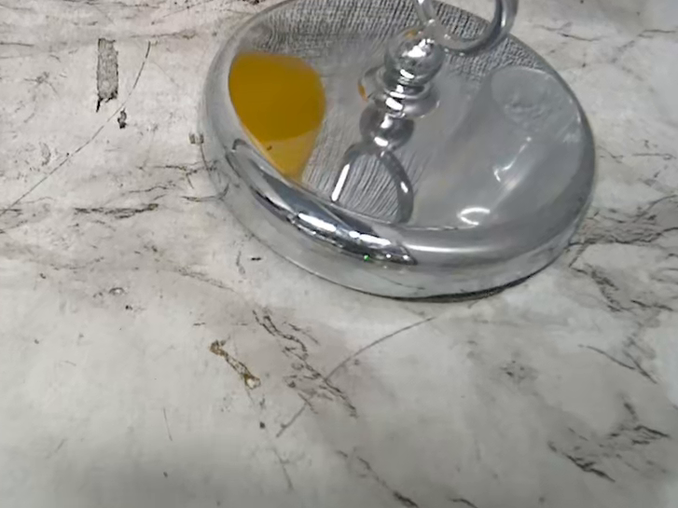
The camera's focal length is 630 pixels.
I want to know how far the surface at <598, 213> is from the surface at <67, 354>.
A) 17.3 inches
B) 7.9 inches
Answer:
B) 7.9 inches
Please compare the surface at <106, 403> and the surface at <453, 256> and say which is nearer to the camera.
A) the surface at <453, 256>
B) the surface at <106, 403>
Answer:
B) the surface at <106, 403>
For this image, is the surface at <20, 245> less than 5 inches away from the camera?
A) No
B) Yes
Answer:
A) No
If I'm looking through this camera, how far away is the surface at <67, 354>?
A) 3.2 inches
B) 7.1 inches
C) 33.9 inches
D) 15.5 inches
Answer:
B) 7.1 inches
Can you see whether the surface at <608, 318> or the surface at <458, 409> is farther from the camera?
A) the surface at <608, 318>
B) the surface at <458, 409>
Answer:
A) the surface at <608, 318>
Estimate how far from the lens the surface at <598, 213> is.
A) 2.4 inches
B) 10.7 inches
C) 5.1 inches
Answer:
B) 10.7 inches
